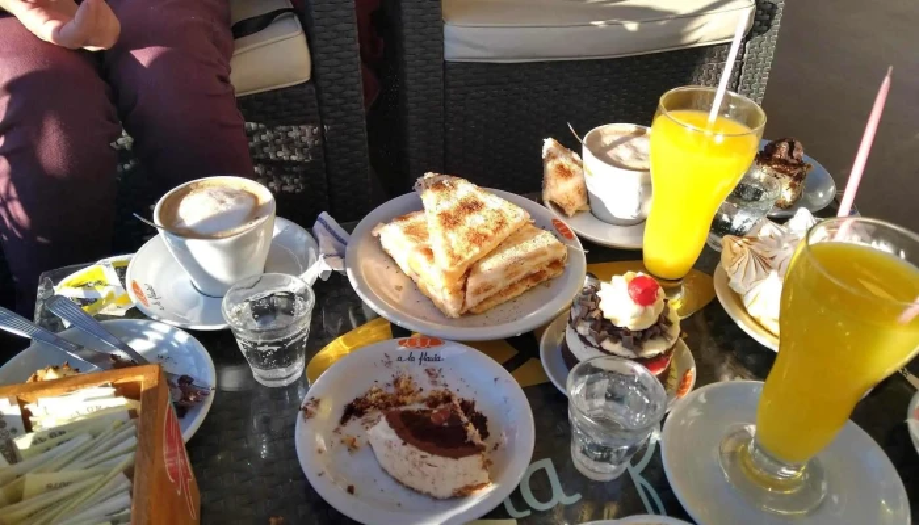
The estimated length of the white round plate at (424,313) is 18.8 centimeters.
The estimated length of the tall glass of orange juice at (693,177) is 17.0 centimeters.
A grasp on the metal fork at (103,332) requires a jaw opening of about 1.8 centimeters.
